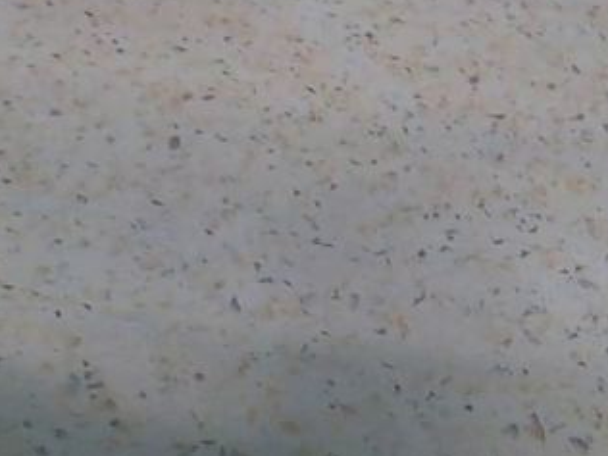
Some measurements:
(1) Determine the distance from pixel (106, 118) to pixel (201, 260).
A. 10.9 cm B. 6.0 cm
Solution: B
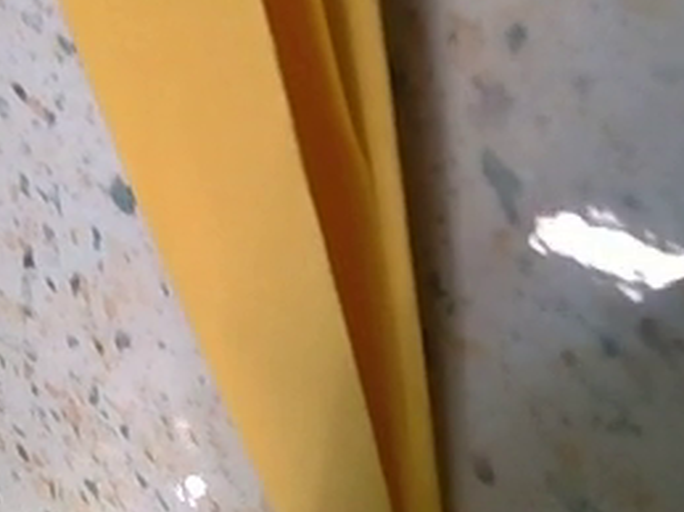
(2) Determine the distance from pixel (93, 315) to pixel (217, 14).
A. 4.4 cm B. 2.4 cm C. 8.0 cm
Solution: A
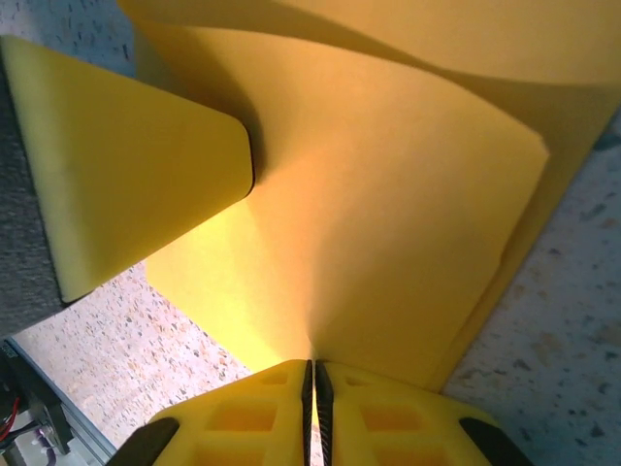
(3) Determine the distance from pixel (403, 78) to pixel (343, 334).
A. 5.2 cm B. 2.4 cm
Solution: A
